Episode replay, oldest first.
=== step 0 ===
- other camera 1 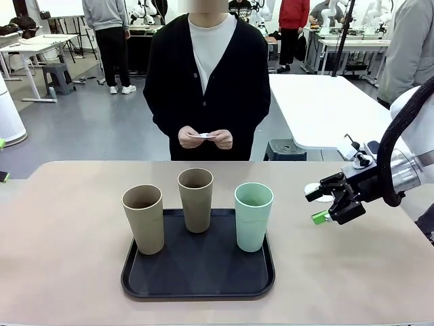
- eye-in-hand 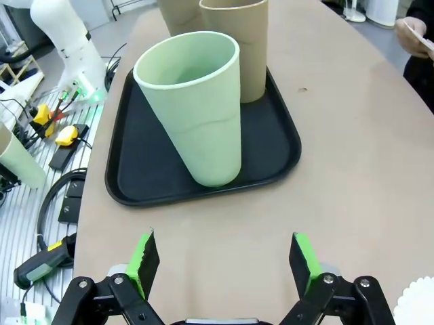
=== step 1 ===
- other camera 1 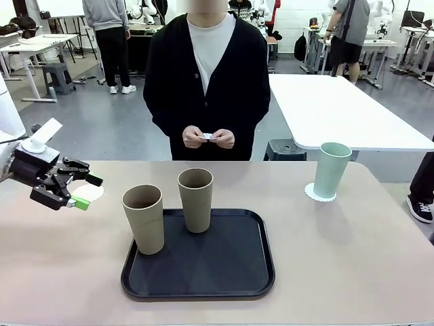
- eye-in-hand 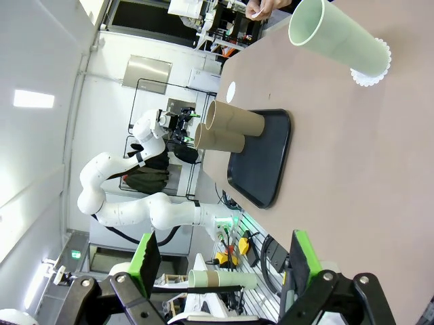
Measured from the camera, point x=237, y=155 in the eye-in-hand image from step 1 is 0.87 metres away.
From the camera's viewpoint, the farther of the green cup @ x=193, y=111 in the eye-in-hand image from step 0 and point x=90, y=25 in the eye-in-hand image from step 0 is point x=90, y=25 in the eye-in-hand image from step 0.
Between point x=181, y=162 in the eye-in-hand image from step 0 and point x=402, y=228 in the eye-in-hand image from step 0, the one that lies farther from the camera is point x=181, y=162 in the eye-in-hand image from step 0.
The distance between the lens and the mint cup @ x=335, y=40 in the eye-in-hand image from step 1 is 0.28 metres.
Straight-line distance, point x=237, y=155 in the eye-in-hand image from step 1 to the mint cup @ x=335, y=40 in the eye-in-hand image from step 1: 0.62 metres.
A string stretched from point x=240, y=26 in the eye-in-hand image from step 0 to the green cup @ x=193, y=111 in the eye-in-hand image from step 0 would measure 0.15 metres.
